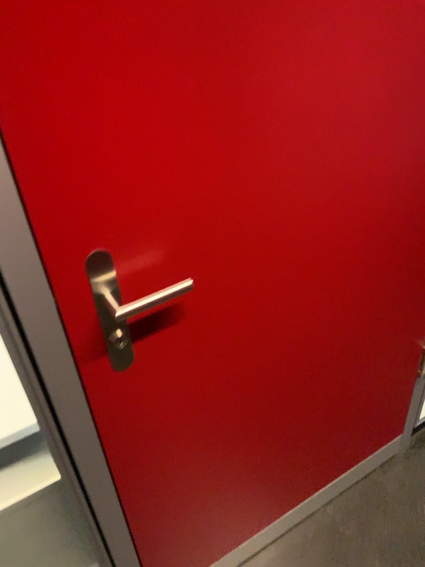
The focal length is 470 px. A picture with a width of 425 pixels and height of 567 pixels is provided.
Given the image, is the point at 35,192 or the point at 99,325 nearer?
the point at 35,192

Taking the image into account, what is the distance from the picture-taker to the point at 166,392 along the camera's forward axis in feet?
2.91

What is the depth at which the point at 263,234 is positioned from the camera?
2.74 ft

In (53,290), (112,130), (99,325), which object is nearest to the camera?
(112,130)

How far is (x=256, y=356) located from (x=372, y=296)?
0.34 m

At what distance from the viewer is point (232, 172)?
2.42ft

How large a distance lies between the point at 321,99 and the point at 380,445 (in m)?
1.25

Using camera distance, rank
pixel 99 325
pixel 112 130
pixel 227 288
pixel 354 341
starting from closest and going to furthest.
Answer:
pixel 112 130
pixel 99 325
pixel 227 288
pixel 354 341

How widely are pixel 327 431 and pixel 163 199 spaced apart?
3.05 ft

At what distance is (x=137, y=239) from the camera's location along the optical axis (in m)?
0.70

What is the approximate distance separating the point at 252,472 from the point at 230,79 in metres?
0.95

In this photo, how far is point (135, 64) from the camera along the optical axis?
0.58 m

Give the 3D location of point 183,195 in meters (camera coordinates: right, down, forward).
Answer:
(-0.04, -0.12, 0.71)

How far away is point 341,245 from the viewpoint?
967mm

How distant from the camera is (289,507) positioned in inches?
56.0

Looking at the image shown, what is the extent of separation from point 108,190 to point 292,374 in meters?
0.66

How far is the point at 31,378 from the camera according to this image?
2.37 feet

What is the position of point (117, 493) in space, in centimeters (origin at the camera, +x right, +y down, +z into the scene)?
(-19, 44, 96)

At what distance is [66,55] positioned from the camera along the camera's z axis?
0.54 metres

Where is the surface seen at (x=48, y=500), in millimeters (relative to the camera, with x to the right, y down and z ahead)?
(-347, 476, 999)

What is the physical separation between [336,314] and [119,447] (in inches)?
21.7

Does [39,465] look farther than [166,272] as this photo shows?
Yes

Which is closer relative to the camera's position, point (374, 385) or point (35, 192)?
point (35, 192)
